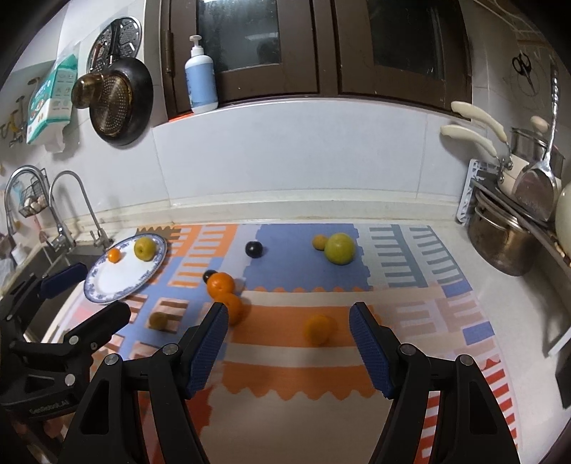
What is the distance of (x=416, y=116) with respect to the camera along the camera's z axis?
32.9cm

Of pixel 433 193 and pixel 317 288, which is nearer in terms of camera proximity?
pixel 317 288

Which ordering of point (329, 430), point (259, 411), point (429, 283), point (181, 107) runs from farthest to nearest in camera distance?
point (181, 107) > point (429, 283) > point (259, 411) > point (329, 430)

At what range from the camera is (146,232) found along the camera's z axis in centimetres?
47.1

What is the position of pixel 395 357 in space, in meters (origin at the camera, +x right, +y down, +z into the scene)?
(0.041, 0.043, 0.070)

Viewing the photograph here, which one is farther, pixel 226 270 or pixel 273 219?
pixel 273 219

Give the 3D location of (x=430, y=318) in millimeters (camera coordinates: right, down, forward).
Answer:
(191, 99, 241)

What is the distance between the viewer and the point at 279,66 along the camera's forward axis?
352 mm

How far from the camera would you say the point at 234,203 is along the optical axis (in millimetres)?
468

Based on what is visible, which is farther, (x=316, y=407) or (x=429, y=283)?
(x=429, y=283)

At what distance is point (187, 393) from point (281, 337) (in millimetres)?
201

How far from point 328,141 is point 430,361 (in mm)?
406

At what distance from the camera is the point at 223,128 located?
1.254 feet

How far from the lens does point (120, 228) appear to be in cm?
52.7

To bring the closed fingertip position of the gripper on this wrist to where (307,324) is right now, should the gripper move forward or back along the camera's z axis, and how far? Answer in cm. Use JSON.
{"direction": "forward", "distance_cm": 10.7}

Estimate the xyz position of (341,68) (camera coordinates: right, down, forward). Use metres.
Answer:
(0.110, -0.372, 0.341)

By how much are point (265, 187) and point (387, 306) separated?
0.334 meters

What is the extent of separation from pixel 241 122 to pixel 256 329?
1.204 ft

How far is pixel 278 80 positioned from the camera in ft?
1.220

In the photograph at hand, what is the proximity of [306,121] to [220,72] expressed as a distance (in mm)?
242

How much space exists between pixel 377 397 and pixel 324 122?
1.420ft

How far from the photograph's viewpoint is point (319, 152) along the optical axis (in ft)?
1.323

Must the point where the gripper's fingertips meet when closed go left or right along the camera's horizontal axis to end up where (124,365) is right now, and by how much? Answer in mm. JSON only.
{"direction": "left", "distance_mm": 68}

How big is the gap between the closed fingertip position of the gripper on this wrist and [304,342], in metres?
0.136

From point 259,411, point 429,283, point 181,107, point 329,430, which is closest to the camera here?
point 329,430

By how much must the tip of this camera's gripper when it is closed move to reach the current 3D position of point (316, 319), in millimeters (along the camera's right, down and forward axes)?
(30, 47, 108)

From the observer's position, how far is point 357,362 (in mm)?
211
